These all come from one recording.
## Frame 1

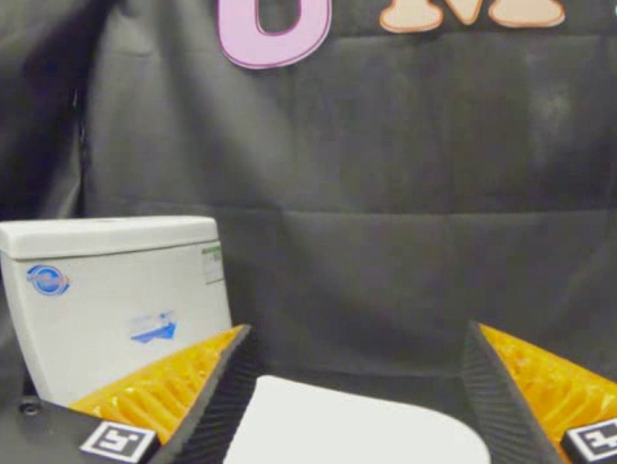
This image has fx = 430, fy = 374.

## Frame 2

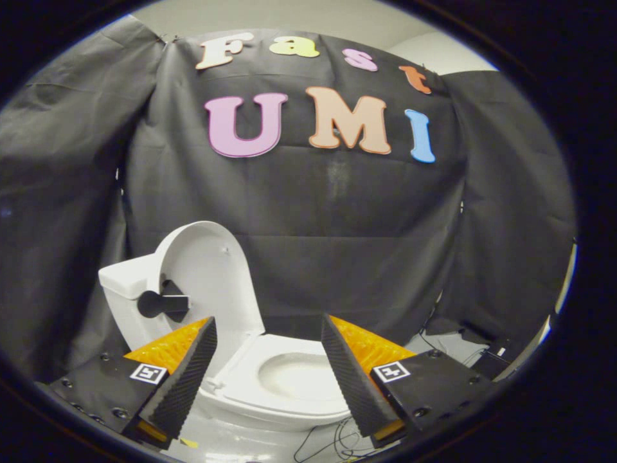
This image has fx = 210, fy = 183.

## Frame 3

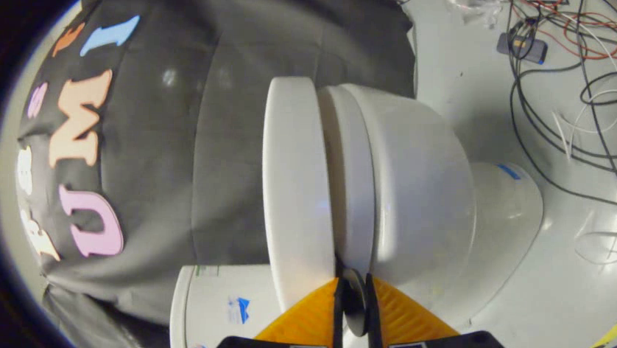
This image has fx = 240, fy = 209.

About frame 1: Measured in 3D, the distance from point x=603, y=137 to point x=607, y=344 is 470 mm.
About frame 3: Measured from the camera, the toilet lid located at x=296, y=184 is 135 mm away.
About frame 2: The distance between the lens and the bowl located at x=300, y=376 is 457 mm.
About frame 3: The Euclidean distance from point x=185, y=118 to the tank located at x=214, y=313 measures 606 mm.
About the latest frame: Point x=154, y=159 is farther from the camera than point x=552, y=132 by 401 mm.
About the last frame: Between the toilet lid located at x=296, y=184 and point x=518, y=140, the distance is 456 mm.
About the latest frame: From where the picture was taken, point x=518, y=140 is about 329 mm away.
